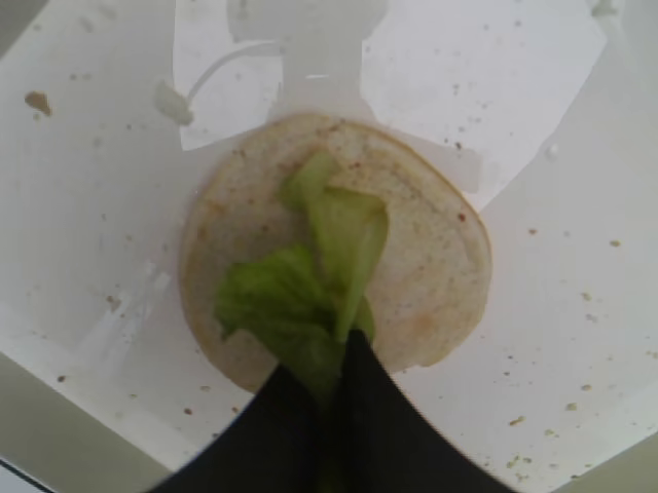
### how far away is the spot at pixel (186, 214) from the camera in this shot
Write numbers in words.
one hundred forty-nine millimetres

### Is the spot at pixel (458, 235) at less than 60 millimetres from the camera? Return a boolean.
false

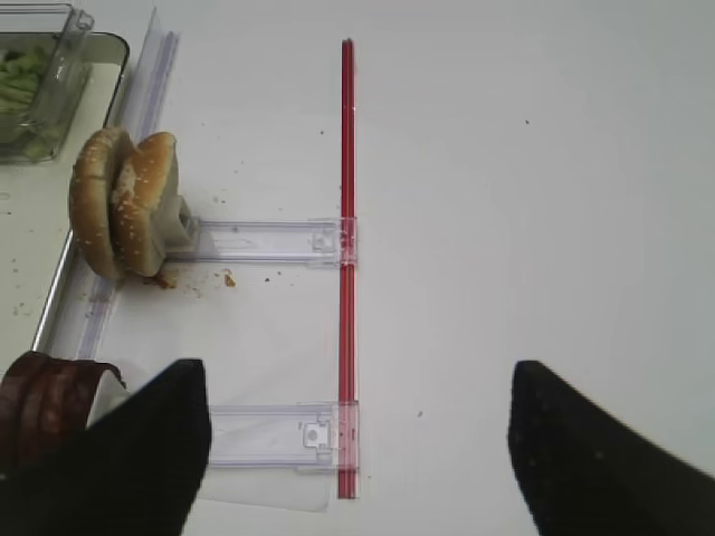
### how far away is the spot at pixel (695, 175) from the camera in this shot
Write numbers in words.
four hundred forty-two millimetres

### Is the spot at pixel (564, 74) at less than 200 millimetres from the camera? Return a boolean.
false

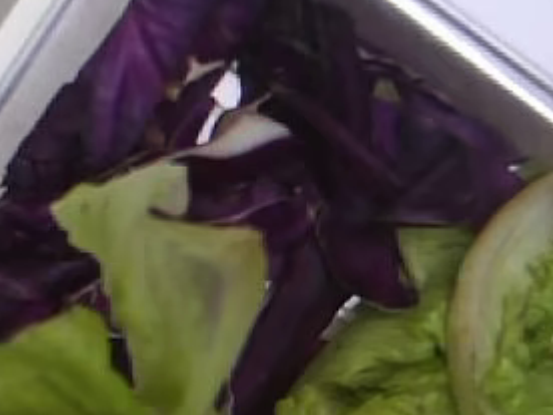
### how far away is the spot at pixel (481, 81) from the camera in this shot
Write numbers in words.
two hundred twenty-nine millimetres

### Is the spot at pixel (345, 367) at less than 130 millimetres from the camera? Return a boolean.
false

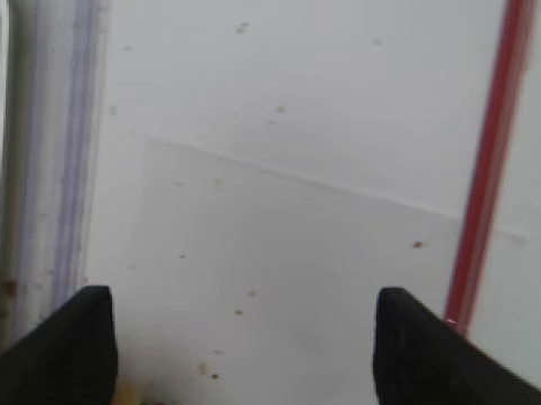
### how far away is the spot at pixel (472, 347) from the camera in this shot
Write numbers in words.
ninety-five millimetres

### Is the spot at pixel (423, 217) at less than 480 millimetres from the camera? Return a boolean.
true

